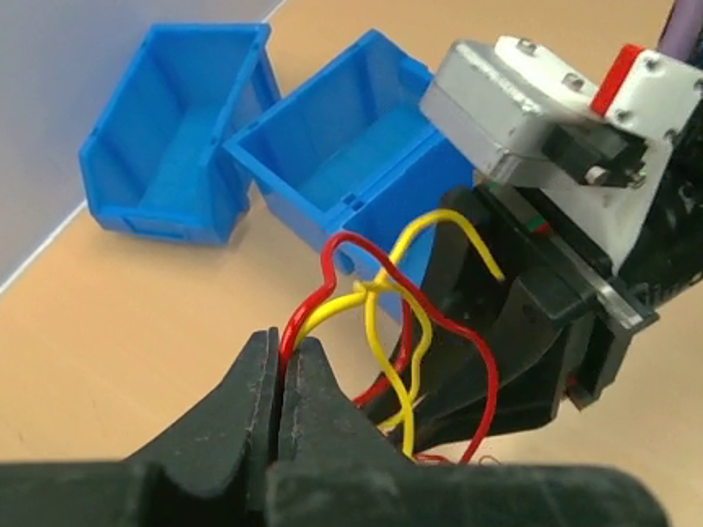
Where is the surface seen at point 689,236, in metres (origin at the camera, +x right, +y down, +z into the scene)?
(0.119, -0.009, 0.232)

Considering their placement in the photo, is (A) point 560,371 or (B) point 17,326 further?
(B) point 17,326

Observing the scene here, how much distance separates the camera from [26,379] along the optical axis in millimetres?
635

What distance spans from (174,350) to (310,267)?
160 mm

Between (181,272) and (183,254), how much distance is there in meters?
0.024

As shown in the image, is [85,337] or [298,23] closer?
[85,337]

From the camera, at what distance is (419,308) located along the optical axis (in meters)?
0.238

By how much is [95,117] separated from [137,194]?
0.336 ft

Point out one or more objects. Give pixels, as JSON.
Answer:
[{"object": "yellow cable", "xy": [349, 303]}]

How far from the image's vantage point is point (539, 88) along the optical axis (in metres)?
0.174

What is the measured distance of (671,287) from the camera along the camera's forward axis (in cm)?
23.6

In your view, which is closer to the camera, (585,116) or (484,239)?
(585,116)

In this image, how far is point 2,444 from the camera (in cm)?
60.1

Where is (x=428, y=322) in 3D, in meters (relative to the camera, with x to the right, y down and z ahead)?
(0.029, 0.023, 0.247)

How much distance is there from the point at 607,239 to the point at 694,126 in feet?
0.171

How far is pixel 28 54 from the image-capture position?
628mm

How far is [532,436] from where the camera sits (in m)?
0.531

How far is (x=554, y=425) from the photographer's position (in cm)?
53.2
